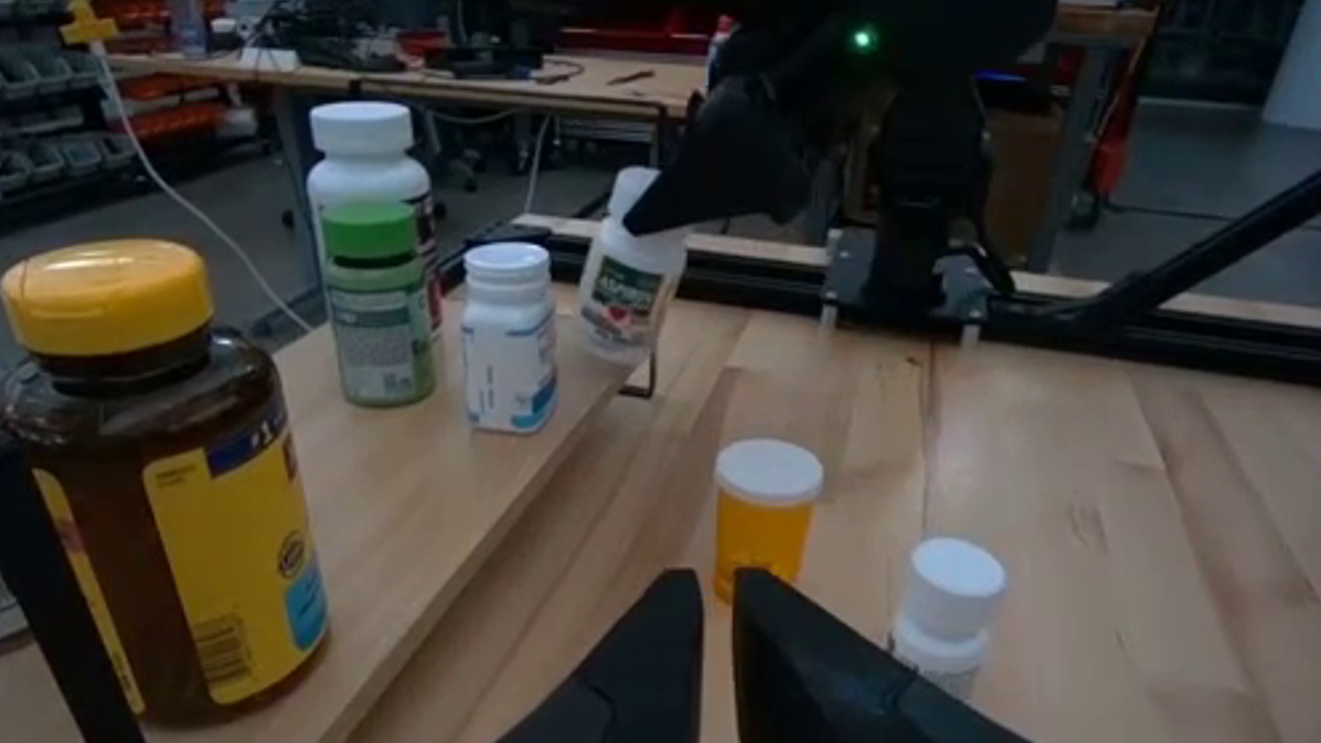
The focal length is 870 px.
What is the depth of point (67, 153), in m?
3.427
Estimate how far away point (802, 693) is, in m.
0.076
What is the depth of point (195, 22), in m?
2.295
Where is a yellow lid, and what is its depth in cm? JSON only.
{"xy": [102, 296], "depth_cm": 20.8}
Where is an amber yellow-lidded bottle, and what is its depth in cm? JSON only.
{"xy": [139, 406], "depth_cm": 21.9}
